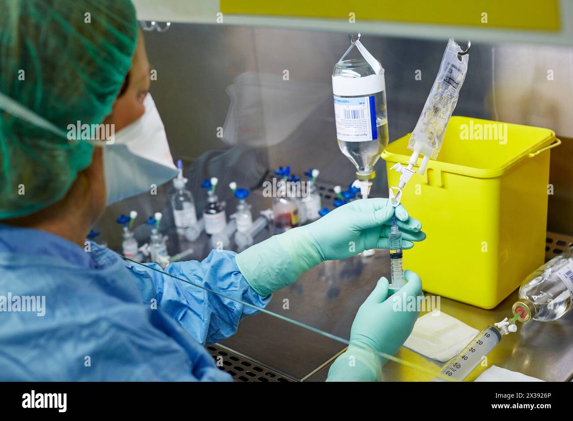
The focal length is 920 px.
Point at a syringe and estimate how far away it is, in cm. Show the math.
Pixel: (477, 350)
Endpoints: (435, 381), (519, 312)
Span in the image = √((519 - 435)² + (381 - 312)²) = 109 px
Actual span ≈ 14.9 cm
Distance from the camera = focal length × actual span / span in the image = 920 × 14.9 / 109 = 125.8 cm
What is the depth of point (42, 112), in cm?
101.5
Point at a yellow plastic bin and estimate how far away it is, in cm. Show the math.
Pixel: (478, 209)
Endpoints: (462, 300), (493, 121)
Span in the image = √((493 - 462)² + (300 - 121)²) = 182 px
Actual span ≈ 26.8 cm
Distance from the camera = focal length × actual span / span in the image = 920 × 26.8 / 182 = 135.5 cm
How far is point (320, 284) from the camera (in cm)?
139.4
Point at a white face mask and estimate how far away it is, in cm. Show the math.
Pixel: (139, 157)
Endpoints: (118, 201), (154, 102)
Span in the image = √((154 - 118)² + (201 - 102)²) = 105 px
Actual span ≈ 12.9 cm
Distance from the camera = focal length × actual span / span in the image = 920 × 12.9 / 105 = 113.0 cm
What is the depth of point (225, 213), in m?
1.696
